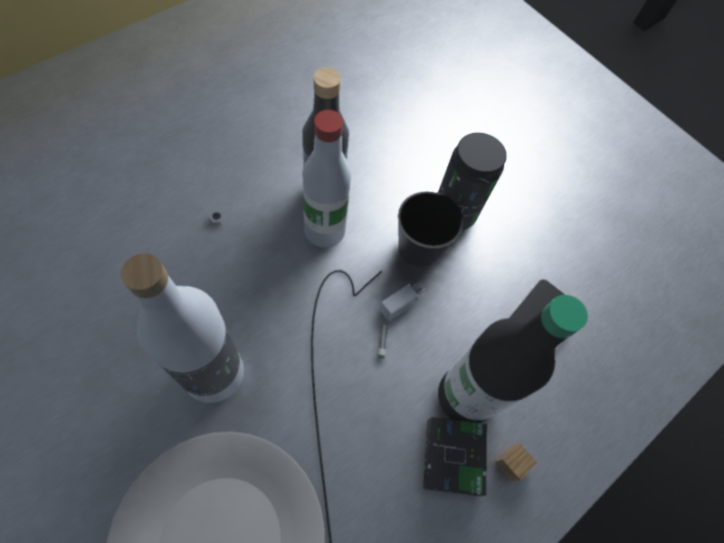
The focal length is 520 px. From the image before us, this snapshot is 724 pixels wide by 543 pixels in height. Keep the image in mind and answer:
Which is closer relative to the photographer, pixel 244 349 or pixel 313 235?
pixel 244 349

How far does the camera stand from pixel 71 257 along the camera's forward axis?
2.329ft

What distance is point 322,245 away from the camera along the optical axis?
0.74 m

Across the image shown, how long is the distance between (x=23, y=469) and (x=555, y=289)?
27.78 inches

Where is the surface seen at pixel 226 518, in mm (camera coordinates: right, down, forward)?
(-153, 278, 587)

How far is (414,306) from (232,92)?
466 mm

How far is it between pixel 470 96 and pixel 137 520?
0.79m

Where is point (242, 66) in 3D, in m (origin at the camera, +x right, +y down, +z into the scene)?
(-0.203, -0.347, 0.882)

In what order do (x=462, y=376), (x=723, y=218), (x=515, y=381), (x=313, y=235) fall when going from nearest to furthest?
1. (x=515, y=381)
2. (x=462, y=376)
3. (x=313, y=235)
4. (x=723, y=218)

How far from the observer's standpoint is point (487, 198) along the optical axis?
0.71 m

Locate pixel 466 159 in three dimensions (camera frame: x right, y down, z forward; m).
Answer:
(0.131, -0.140, 0.652)

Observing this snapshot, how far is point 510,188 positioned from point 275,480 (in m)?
0.54

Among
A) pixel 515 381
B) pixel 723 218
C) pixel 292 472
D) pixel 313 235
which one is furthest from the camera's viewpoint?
pixel 723 218

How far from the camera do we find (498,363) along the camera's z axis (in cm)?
48.0

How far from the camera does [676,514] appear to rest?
1303 millimetres

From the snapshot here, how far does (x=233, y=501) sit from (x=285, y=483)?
62 millimetres

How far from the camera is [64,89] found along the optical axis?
831mm

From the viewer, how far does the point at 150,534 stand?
57.1cm

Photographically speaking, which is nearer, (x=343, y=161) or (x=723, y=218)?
(x=343, y=161)

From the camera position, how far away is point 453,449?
61.6 centimetres

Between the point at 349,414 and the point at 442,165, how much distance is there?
0.41 meters

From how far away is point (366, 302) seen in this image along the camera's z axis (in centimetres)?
71.6
